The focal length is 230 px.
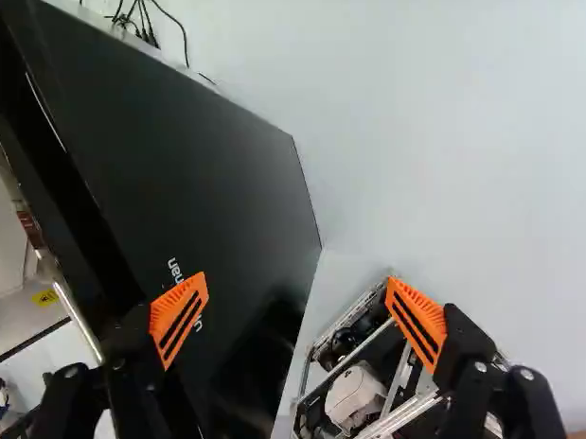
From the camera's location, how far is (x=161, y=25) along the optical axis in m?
0.892

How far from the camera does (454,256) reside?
81.9cm

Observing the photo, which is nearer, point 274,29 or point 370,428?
point 370,428

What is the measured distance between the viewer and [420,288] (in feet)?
2.850

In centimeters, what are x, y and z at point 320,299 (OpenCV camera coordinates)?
(12.2, 35.5, 98.0)

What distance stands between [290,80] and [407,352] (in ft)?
2.953

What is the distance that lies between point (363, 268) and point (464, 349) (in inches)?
32.97

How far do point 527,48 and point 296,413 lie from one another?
1.344 meters

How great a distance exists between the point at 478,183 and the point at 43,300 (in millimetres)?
1153

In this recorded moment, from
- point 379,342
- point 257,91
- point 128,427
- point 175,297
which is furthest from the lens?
point 257,91

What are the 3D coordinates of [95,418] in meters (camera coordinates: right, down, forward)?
(-0.092, 0.092, 0.098)

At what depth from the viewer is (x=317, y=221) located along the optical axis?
36.10 inches

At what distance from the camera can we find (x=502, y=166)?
2.397 feet

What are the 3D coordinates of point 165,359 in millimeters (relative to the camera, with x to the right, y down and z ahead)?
(-70, 77, 122)

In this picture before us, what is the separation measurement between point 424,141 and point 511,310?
72.1cm

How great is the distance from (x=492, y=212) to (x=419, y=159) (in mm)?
313

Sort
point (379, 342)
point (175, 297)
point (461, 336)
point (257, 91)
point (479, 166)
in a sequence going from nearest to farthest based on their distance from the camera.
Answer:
point (461, 336), point (175, 297), point (379, 342), point (479, 166), point (257, 91)

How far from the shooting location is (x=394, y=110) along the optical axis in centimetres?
77.4

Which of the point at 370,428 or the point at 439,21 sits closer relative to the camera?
the point at 370,428

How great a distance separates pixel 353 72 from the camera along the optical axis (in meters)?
0.779

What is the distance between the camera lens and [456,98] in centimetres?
72.6

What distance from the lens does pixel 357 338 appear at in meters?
0.865

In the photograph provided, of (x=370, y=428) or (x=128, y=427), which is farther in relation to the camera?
(x=370, y=428)
